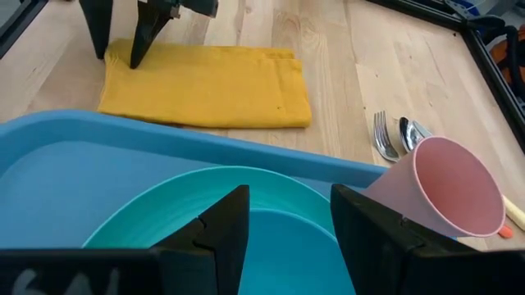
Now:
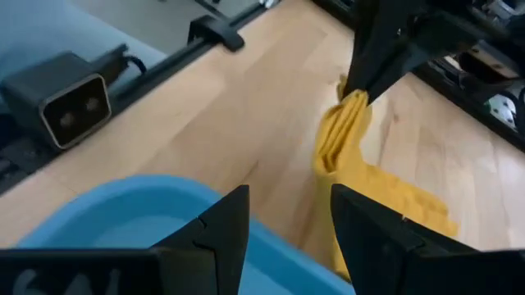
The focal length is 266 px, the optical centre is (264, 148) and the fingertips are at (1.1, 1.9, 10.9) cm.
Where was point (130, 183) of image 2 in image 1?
[17, 126]
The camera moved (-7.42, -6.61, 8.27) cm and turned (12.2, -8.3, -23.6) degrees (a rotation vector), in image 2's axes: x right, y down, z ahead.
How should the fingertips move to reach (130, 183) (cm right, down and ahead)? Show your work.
In image 1: (17, 126)
Lens distortion: small
With the camera's turn undone = (17, 126) rotated by (-12.2, 8.3, 23.6) degrees = (100, 103)
Shift in y = 103 − 183 = -80 px
Pixels from centre = 103 − 148 = -45 px
Depth = (focal length × move down − pixels from centre × move ahead) ÷ shift = (266 × (-6.61) − (-45) × 8.27) ÷ (-80) = (-1758.26 − (-372.15)) ÷ (-80) = -1386.11 ÷ (-80) = 17.3 cm
Right of the camera = (x − centre x) × depth ÷ focal length = (130 − 264) × 17.3 ÷ 266 = -8.7 cm
Down from the camera = (y − centre y) × depth ÷ focal length = (183 − 148) × 17.3 ÷ 266 = 2.3 cm
Offset = (right, down, depth) − fingertips = (-8.7, 2.3, 17.3) − (1.1, 1.9, 10.9) = (-9.8, 0.4, 6.4) cm
Is that point where the fingertips would close? no
